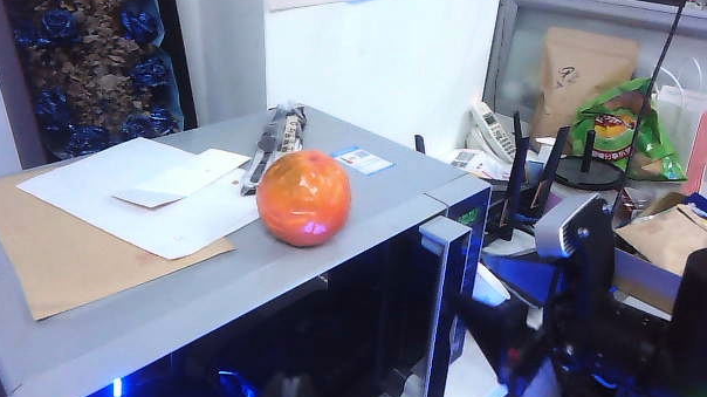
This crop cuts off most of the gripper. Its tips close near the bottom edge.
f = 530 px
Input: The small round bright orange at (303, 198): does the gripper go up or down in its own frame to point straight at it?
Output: Down
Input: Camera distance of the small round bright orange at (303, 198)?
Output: Around 15.9in
